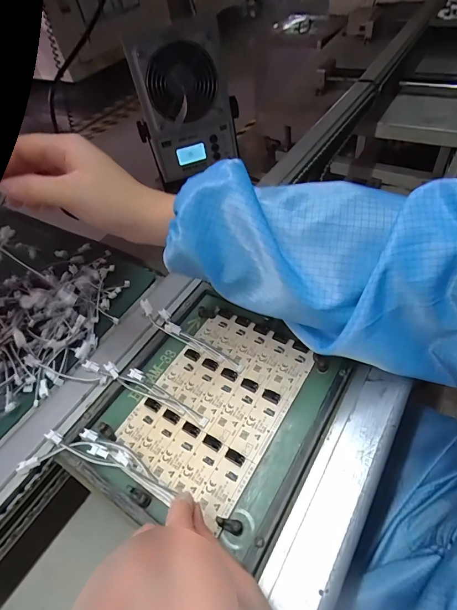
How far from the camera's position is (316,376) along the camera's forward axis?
34.7cm

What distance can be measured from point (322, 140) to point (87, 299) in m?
0.45

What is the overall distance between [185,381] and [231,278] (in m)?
0.14

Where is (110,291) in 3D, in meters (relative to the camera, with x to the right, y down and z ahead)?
(-0.146, -0.016, 0.438)

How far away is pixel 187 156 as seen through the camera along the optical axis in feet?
2.04

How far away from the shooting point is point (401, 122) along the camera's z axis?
2.531 ft

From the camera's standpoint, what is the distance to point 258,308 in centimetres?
29.7

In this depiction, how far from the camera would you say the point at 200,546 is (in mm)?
203

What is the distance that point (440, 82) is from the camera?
0.78 metres

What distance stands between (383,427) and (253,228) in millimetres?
201

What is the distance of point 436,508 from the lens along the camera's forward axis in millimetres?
416

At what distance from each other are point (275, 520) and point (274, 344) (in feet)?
0.54

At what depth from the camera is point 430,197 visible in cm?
24.4

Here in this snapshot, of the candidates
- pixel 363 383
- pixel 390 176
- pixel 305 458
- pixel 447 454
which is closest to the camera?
pixel 305 458

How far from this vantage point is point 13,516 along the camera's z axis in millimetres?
308

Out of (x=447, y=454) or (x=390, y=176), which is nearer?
(x=447, y=454)

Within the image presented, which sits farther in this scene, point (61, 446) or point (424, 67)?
point (424, 67)

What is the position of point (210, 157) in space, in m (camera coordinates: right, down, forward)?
(-0.032, -0.265, 0.635)

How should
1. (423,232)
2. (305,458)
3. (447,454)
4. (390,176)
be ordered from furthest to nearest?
(390,176), (447,454), (305,458), (423,232)

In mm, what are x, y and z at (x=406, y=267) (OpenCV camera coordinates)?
(125, -26, 249)

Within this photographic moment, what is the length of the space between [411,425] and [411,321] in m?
0.31

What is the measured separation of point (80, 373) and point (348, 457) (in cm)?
27.4

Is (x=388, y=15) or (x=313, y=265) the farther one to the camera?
(x=388, y=15)
